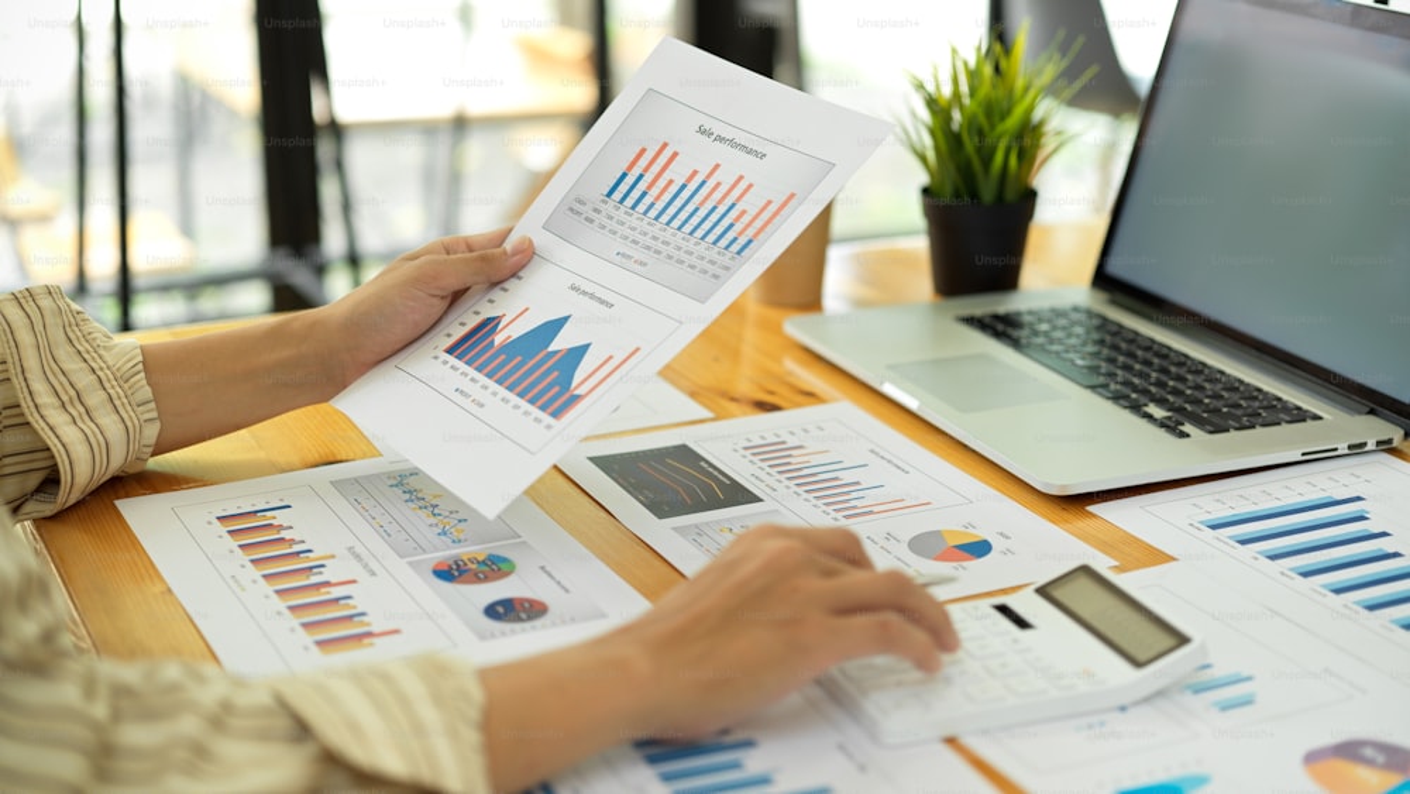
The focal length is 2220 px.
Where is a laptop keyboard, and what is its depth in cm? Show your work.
Location: (1138, 371)
Edge pixels: (960, 318), (1316, 419)
Size in pixels = sqrt((1316 - 960)**2 + (419 - 318)**2) = 370 px
Physical size ~ 23.4 cm
Distance from the camera = focal length * physical size / size in pixels = 2220 * 23.4 / 370 = 140.4 cm
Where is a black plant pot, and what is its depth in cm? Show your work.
Location: (976, 243)
Edge pixels: (931, 258), (1031, 222)
Size in pixels = sqrt((1031 - 931)**2 + (258 - 222)**2) = 106 px
Physical size ~ 7.6 cm
Distance from the camera = focal length * physical size / size in pixels = 2220 * 7.6 / 106 = 159.2 cm
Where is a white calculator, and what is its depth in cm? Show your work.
Location: (1024, 662)
Edge pixels: (843, 704), (1185, 628)
Size in pixels = sqrt((1185 - 843)**2 + (704 - 628)**2) = 350 px
Physical size ~ 17.0 cm
Distance from the camera = focal length * physical size / size in pixels = 2220 * 17.0 / 350 = 107.8 cm
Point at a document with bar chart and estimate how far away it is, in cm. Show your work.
Location: (821, 492)
Edge pixels: (563, 459), (1108, 560)
Size in pixels = sqrt((1108 - 563)**2 + (560 - 459)**2) = 554 px
Physical size ~ 32.0 cm
Distance from the camera = focal length * physical size / size in pixels = 2220 * 32.0 / 554 = 128.2 cm
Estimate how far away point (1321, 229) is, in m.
1.376
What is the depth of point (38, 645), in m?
0.993
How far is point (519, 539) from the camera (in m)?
1.214
